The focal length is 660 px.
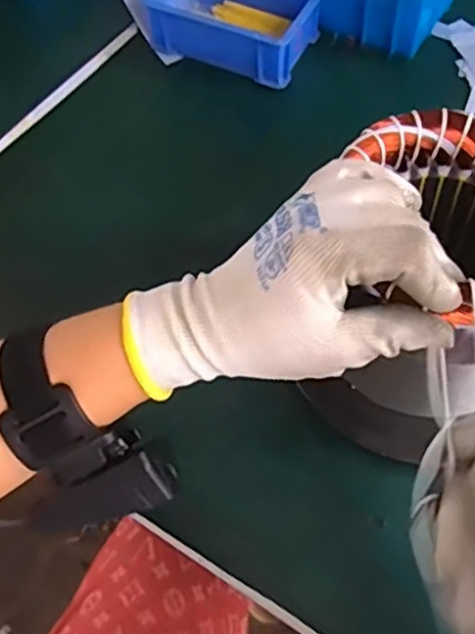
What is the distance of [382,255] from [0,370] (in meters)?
0.18

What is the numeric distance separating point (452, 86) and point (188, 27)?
0.790ft

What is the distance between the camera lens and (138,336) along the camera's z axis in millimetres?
301

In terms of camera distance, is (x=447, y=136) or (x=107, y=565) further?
(x=107, y=565)

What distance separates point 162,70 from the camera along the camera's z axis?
60.1 cm

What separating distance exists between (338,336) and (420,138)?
0.446 feet

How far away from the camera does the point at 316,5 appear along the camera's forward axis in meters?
0.56

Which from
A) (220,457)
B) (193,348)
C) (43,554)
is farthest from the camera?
(43,554)

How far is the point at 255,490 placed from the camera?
403 millimetres

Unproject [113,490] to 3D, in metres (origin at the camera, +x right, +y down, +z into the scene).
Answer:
(-0.060, 0.083, 0.335)

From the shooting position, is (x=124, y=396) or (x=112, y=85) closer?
(x=124, y=396)

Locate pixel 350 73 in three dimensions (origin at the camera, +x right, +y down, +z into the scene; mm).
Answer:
(106, -230, 597)

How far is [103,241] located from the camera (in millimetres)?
568

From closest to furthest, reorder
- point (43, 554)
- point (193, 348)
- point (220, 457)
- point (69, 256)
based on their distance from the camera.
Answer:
1. point (193, 348)
2. point (220, 457)
3. point (69, 256)
4. point (43, 554)

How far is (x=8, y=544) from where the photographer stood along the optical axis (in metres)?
1.12

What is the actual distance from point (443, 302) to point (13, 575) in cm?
103.1

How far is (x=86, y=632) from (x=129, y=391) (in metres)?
0.33

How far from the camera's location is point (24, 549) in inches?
43.97

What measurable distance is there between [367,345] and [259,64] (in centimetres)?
34.9

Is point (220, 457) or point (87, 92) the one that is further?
point (87, 92)

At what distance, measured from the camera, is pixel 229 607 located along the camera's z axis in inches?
23.65

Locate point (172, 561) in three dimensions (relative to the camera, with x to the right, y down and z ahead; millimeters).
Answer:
(-54, 209, 598)

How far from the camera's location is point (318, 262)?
0.870ft
